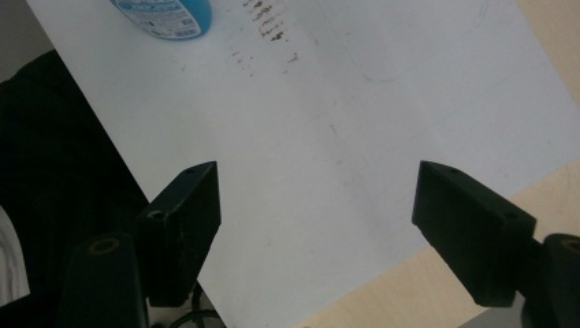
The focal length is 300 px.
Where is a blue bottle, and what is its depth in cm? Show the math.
Location: (174, 19)
Edge pixels: (130, 19), (209, 19)
Size in the image = 209 - 130 = 79 px
Physical size ~ 8.1 cm
Depth = focal length * physical size / size in the image = 300 * 8.1 / 79 = 30.8 cm
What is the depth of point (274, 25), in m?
0.353
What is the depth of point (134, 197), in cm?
47.5
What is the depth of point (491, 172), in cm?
35.1
